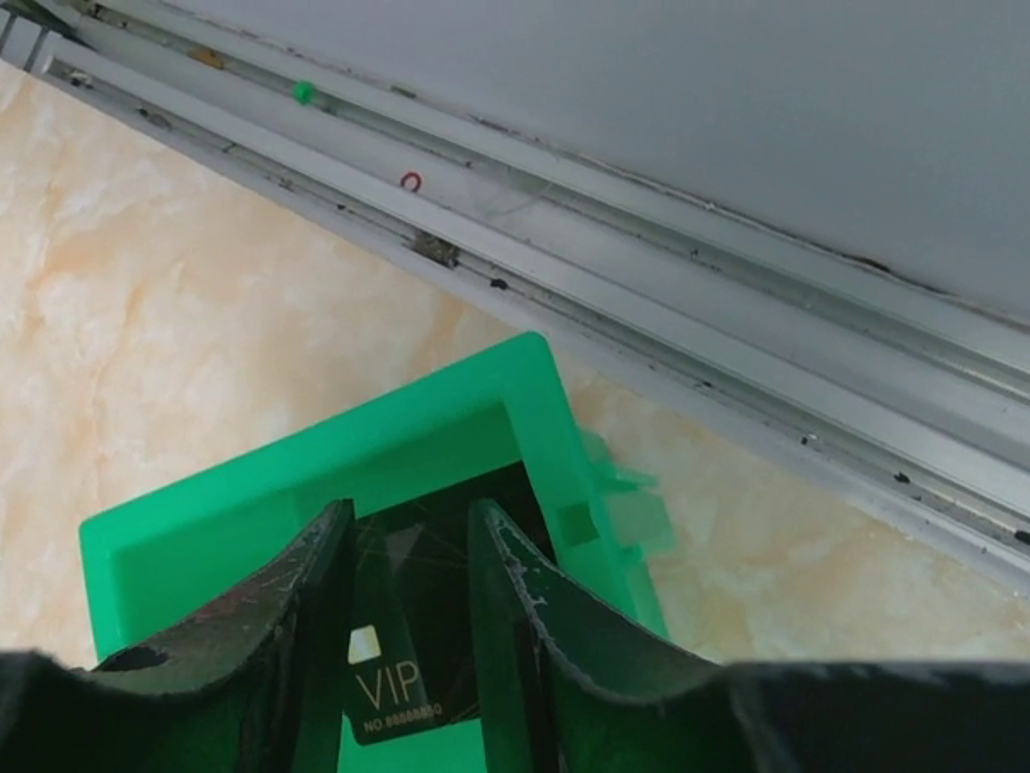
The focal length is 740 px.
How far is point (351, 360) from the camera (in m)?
0.240
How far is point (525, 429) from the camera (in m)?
0.135
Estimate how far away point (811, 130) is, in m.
0.229
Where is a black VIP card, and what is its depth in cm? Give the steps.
Position in the image: (412, 663)
Edge pixels: (439, 725), (458, 484)
Size in pixels = √((458 - 439)² + (725 - 484)²) = 242 px
Real size ≈ 5.1 cm
Distance = focal length · real size / size in pixels = 740 · 5.1 / 242 = 15.6 cm
